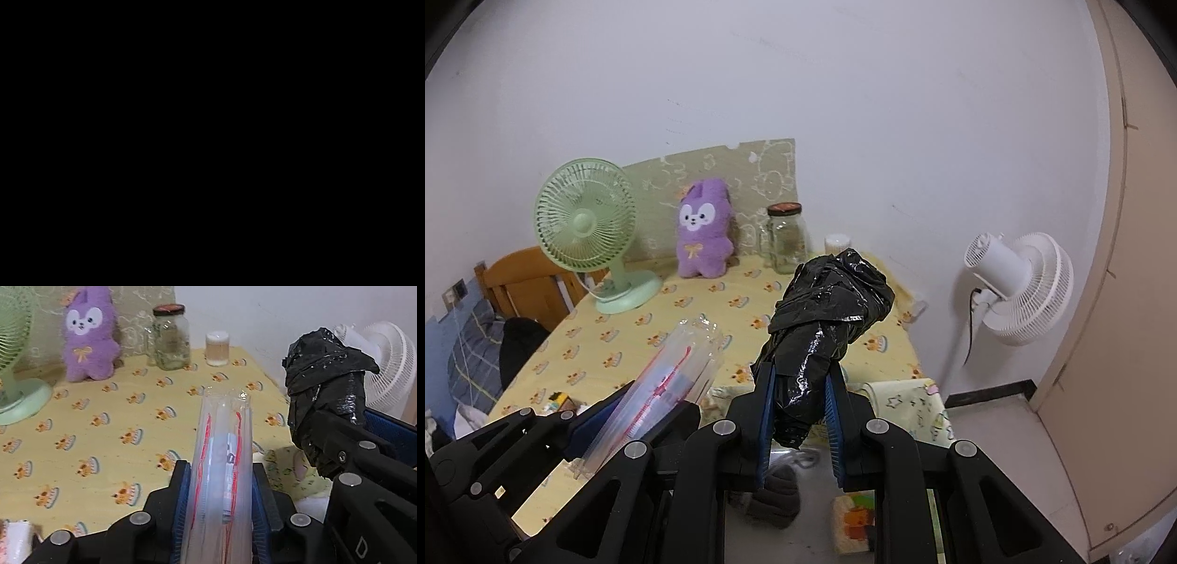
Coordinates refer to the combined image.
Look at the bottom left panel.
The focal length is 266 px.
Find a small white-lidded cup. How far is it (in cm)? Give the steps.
Location: (218, 349)
Opposite edges: (216, 366), (218, 331)
Size in pixels = √((218 − 216)² + (366 − 331)²) = 35 px
Actual size ≈ 8.1 cm
Distance from the camera = focal length × actual size / size in pixels = 266 × 8.1 / 35 = 61.6 cm
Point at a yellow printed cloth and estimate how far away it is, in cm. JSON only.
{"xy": [83, 426], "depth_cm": 41.9}
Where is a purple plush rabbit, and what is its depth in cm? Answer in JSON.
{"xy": [89, 334], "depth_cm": 52.3}
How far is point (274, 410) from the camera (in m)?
0.461
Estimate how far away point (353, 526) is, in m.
0.055
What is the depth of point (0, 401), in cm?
43.7
